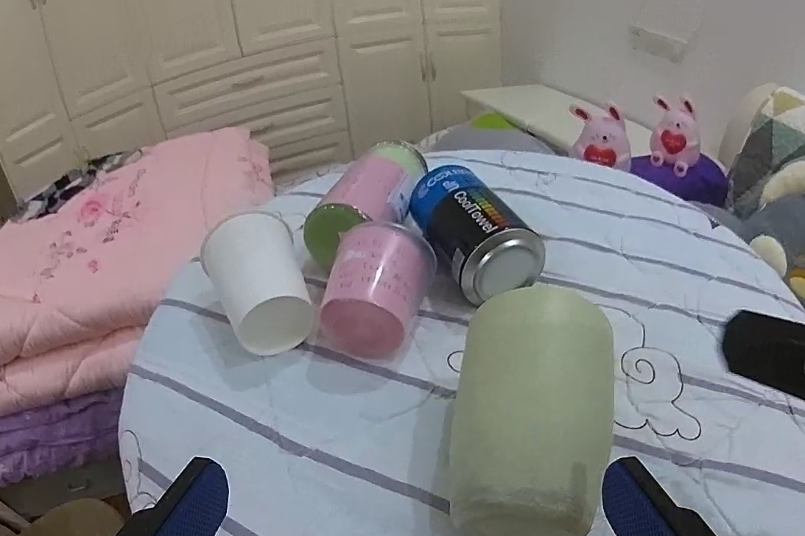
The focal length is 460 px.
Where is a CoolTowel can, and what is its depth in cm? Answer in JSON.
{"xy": [477, 236], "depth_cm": 28.3}
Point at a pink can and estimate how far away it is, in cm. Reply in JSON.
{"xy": [383, 273], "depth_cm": 26.7}
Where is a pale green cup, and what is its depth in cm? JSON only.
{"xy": [534, 403], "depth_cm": 17.3}
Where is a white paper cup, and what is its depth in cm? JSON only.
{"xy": [247, 256], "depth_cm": 28.1}
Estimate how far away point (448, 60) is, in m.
1.820
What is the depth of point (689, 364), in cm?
25.6
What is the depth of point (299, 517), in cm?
20.6
